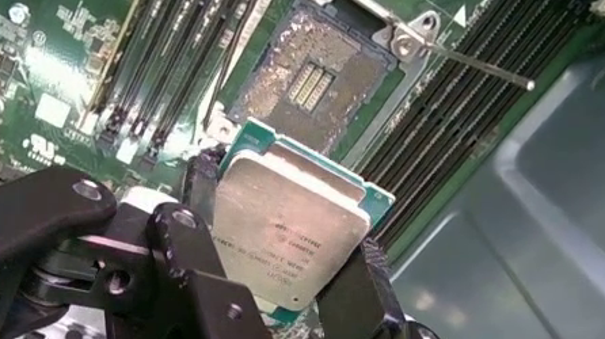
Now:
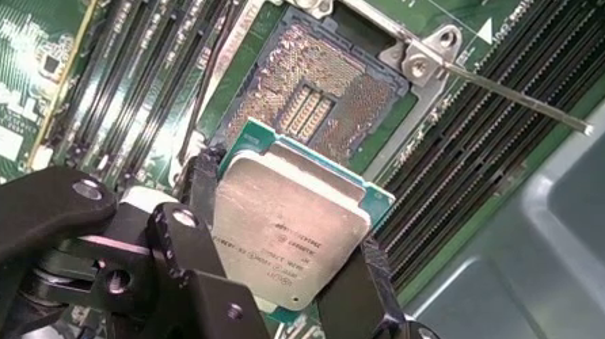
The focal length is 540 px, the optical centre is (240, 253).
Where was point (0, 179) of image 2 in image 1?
[48, 144]
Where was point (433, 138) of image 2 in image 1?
[417, 108]
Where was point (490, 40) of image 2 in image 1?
[464, 23]
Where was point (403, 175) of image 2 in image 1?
[393, 140]
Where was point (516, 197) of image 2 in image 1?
[489, 159]
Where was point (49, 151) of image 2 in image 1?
[95, 116]
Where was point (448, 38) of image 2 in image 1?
[429, 22]
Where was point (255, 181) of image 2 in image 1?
moved
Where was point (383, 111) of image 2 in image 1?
[375, 84]
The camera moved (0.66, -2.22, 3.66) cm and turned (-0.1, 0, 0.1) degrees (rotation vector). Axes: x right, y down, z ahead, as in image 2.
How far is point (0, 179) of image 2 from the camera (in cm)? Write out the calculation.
In image 1: (48, 144)
Lens distortion: small
Without the rotation = (48, 144) rotated by (0.1, 0, -0.1) degrees = (48, 143)
Disparity in x = 48 - 0 = 48 px
Pixels from centre = 48 - 240 = -192 px
Depth = (focal length × move right - pixels from centre × move ahead) / disparity = (540 × 0.66 - (-192) × 3.66) / 48 = (356.4 - (-702.72)) / 48 = 1059.12 / 48 = 22.1 cm
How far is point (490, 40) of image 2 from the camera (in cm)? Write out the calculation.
In image 1: (464, 23)
Lens distortion: small
Without the rotation = (464, 23) rotated by (0.1, 0, -0.1) degrees = (464, 21)
Disparity in x = 464 - 490 = -26 px
Pixels from centre = 464 - 240 = 224 px
Depth = (focal length × move right - pixels from centre × move ahead) / disparity = (540 × 0.66 - 224 × 3.66) / (-26) = (356.4 - 819.84) / (-26) = -463.44 / (-26) = 17.8 cm
